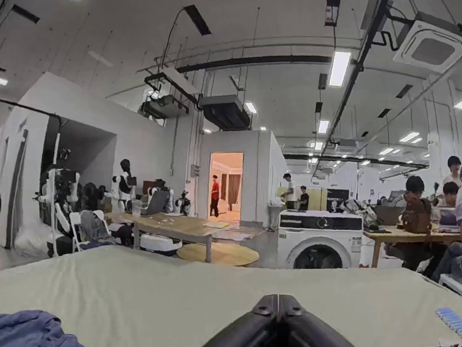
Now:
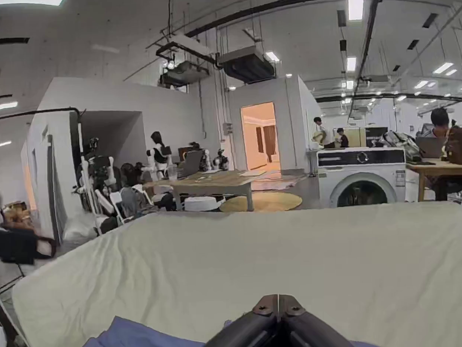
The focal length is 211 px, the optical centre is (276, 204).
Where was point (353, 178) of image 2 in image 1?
[311, 241]
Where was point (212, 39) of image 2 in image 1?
[199, 79]
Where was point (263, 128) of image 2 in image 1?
[229, 176]
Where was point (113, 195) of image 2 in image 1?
[73, 215]
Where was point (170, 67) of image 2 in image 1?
[154, 97]
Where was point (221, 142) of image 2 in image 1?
[186, 183]
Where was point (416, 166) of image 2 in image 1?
[372, 234]
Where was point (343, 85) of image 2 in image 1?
[312, 145]
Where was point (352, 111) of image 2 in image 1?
[317, 171]
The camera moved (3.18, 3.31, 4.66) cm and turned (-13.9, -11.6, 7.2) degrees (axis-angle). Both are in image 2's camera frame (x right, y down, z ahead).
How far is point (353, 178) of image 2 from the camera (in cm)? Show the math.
Match in image 1: (311, 241)
Lens distortion: small
With the camera's turn undone = (311, 241) rotated by (13.9, 11.6, -7.2) degrees = (358, 182)
Shift in x = 358 - 353 = 5 px, too small to triangulate
Estimated depth: about 127.6 cm
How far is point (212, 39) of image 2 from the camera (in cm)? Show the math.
Match in image 1: (199, 79)
Lens distortion: too large to triangulate
Estimated depth: about 473.5 cm
